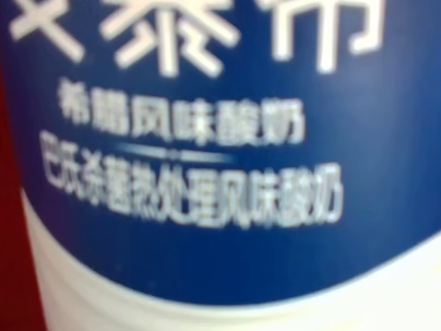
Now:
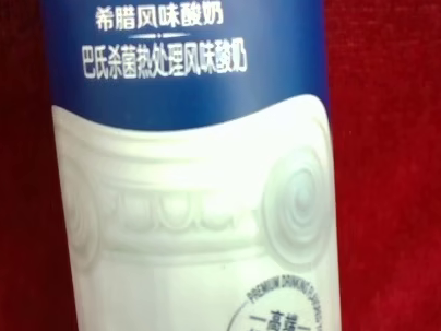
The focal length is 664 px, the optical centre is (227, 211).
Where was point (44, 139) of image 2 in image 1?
hidden
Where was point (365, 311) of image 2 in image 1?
hidden
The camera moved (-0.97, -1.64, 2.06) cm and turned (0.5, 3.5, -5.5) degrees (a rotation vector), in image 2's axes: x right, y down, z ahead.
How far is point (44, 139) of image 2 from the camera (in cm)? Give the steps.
In image 1: hidden, so can't triangulate
Depth ≈ 13.6 cm
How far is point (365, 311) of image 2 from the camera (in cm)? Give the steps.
In image 1: hidden, so can't triangulate
Depth ≈ 15.9 cm
